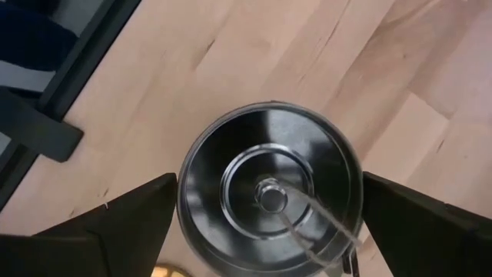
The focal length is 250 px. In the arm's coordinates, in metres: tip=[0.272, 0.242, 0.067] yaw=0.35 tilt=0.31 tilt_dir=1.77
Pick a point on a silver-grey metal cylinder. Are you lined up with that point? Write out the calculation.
Silver-grey metal cylinder: pixel (268, 195)
Spot straight below the gripper: (268, 182)
Error right in the image ≈ -0.002 m
Error up in the image ≈ -0.002 m
Image right, in the arm's axes = (cos(yaw), sin(yaw)) = (cos(0.35), sin(0.35)) = (0.939, 0.343)
Image up, in the arm's axes = (-sin(yaw), cos(yaw)) = (-0.343, 0.939)
Move = error right × image right + error up × image up = -0.002 × (0.939, 0.343) + (-0.002) × (-0.343, 0.939) = (-0.001, -0.003) m
New position = tip + move = (0.272, 0.242) + (-0.001, -0.003) = (0.271, 0.239) m
Length of the move = √((-0.001)² + (-0.003)²) = 0.003 m
Lined up (within 0.02 m)? 0.003 < 0.02, so yes
